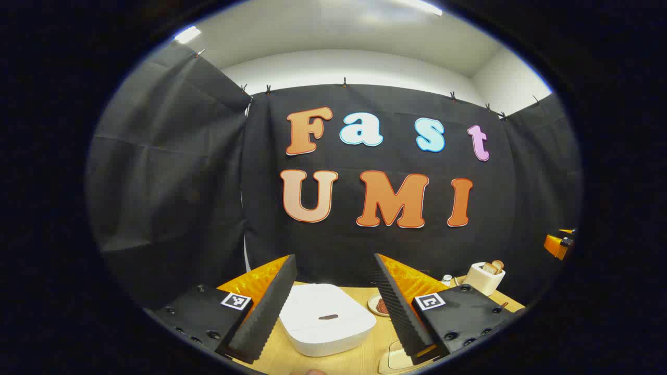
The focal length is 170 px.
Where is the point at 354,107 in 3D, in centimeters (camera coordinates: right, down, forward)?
(11.1, -52.3, 82.8)

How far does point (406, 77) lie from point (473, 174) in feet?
2.937

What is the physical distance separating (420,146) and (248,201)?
3.370 feet

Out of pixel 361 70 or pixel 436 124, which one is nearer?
pixel 436 124

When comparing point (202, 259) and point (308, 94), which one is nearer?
point (202, 259)

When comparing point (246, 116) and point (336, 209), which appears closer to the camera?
point (336, 209)

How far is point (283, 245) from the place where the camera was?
88.8cm

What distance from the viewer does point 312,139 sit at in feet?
2.825

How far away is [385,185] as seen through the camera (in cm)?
75.0

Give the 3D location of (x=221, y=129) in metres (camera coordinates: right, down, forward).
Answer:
(-0.639, -0.386, 0.725)

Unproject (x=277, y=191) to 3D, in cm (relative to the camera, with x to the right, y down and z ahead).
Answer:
(-32.1, 1.6, 90.1)

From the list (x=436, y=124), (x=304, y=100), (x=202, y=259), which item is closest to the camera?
(x=202, y=259)

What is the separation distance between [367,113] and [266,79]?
2.883 ft

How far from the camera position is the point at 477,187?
0.704 meters

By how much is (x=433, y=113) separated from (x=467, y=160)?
1.216ft

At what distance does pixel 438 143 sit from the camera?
2.420ft

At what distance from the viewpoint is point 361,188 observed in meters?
0.780

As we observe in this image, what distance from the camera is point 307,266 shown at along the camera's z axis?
0.815 metres

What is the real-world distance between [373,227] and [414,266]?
0.340m

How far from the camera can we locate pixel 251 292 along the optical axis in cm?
6.9

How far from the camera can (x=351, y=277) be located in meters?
0.760

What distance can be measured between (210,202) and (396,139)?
101.9cm

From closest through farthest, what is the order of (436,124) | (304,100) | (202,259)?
(202,259), (436,124), (304,100)
